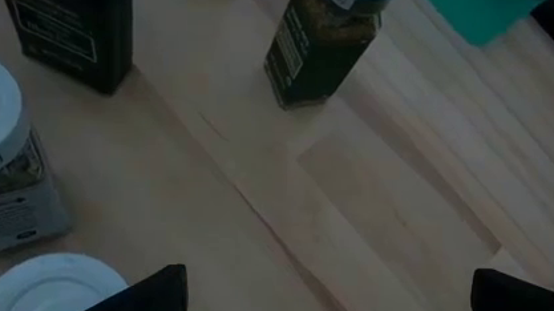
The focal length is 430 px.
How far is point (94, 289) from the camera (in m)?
0.132
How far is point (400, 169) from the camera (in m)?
0.326
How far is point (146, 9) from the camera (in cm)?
29.7
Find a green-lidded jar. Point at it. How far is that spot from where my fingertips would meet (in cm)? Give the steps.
Where the fingertips would meet: pixel (338, 281), depth ≈ 10.9 cm
Green-lidded jar: pixel (330, 24), depth ≈ 23.7 cm
Ahead = object depth - fingertip depth = 23.7 - 10.9 = 12.8 cm
Right of the fingertips ≈ 0.8 cm
Down from the fingertips ≈ -11.9 cm
Distance = √(ahead² + right² + down²) = √(12.8² + 0.8² + (-11.9)²) = 17.5 cm
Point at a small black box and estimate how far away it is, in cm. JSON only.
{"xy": [68, 0], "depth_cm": 20.3}
